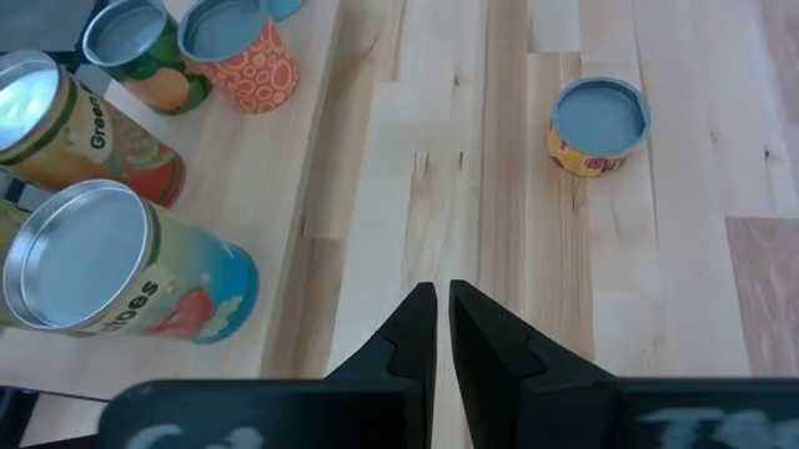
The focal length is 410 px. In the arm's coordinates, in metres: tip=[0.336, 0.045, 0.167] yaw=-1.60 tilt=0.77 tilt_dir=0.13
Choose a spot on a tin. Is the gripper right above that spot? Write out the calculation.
Tin: pixel (117, 270)
Where the gripper would land: (460, 362)
Offset right in the image ≈ -0.143 m
Offset up in the image ≈ 0.027 m
Image right, in the arm's axes = (cos(yaw), sin(yaw)) = (cos(-1.60), sin(-1.60)) = (-0.029, -1.000)
Image up, in the arm's axes = (-sin(yaw), cos(yaw)) = (1.000, -0.029)
Move = offset right × image right + offset up × image up = -0.143 × (-0.029, -1.000) + 0.027 × (1.000, -0.029) = (0.031, 0.142) m
Goal = tip + move = (0.336, 0.045) + (0.031, 0.142) = (0.367, 0.187) m
Length of the move = √(0.031² + 0.142²) = 0.145 m
Lined up (within 0.02 m)? 0.145 ≥ 0.02, so no
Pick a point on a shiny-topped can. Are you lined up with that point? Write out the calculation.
Shiny-topped can: pixel (131, 49)
Where the gripper would land: (460, 362)
Offset right in the image ≈ -0.216 m
Offset up in the image ≈ 0.204 m
Image right, in the arm's axes = (cos(yaw), sin(yaw)) = (cos(-1.60), sin(-1.60)) = (-0.029, -1.000)
Image up, in the arm's axes = (-sin(yaw), cos(yaw)) = (1.000, -0.029)
Move = offset right × image right + offset up × image up = -0.216 × (-0.029, -1.000) + 0.204 × (1.000, -0.029) = (0.210, 0.210) m
Goal = tip + move = (0.336, 0.045) + (0.210, 0.210) = (0.546, 0.255) m
Length of the move = √(0.210² + 0.210²) = 0.297 m
Lined up (within 0.02 m)? 0.297 ≥ 0.02, so no
